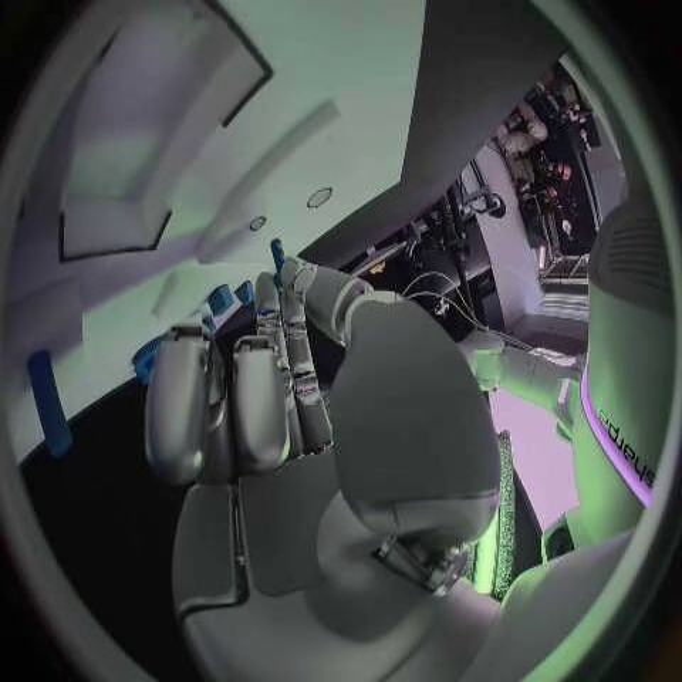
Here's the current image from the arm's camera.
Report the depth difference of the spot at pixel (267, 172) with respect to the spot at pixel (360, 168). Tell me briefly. -5.0 centimeters, approximately.
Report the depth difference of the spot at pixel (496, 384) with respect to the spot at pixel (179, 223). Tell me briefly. 30.8 centimeters, approximately.
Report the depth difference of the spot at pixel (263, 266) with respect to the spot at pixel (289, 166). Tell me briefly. 11.1 centimeters, approximately.
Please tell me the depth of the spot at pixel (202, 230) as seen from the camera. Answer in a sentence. It's 9.0 centimeters away.
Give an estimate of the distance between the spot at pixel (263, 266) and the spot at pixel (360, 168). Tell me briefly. ~12.8 centimeters
